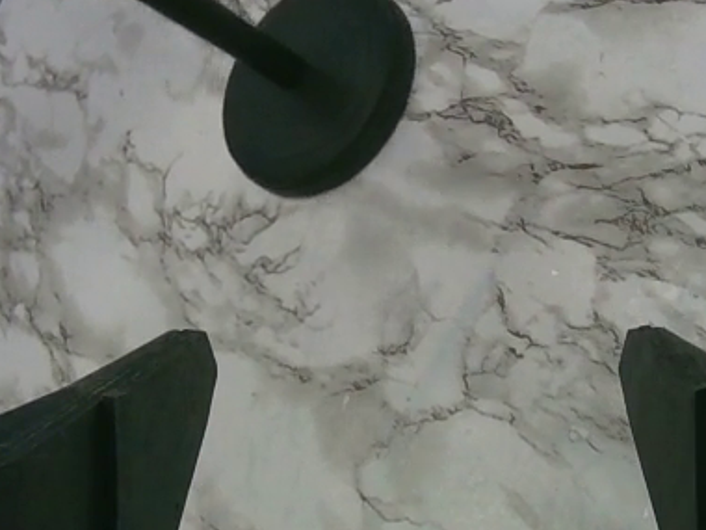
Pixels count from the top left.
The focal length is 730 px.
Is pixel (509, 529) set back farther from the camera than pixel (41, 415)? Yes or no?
yes
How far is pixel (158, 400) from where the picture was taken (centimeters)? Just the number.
12.7
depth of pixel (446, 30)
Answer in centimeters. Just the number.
32.2
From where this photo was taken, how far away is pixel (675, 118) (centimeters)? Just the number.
24.7
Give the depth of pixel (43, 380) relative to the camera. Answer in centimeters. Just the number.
44.6
